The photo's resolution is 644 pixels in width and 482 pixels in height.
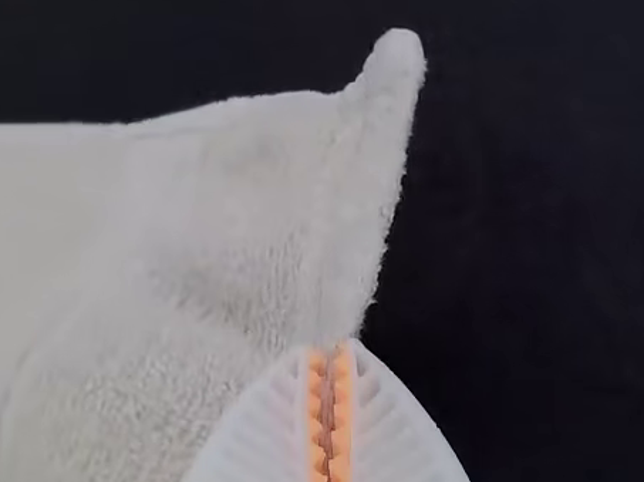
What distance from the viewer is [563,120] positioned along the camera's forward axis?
0.747ft

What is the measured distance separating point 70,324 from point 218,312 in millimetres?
48

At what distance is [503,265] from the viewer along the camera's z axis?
0.21 metres

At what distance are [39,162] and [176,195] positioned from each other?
0.208 feet

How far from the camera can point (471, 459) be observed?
0.19 m

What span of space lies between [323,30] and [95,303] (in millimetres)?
123

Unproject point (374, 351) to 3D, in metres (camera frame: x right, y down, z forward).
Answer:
(0.014, 0.029, 0.206)

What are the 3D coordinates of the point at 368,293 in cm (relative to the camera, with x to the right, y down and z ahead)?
(1.2, 1.4, 20.8)

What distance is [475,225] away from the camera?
8.57 inches

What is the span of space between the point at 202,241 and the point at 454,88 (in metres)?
0.09

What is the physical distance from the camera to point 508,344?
0.20m

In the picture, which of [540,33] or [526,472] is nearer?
[526,472]

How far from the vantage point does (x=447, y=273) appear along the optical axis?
21.2 cm

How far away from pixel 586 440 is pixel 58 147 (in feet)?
0.65

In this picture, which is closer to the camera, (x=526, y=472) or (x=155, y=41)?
(x=526, y=472)

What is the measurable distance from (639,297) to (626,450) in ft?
0.14

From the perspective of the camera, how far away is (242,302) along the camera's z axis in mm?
214

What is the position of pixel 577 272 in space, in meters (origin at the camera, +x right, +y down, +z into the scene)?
(0.069, 0.009, 0.203)

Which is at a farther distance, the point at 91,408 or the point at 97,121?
the point at 97,121

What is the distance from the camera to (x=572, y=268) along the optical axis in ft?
0.67

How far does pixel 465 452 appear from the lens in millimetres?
187
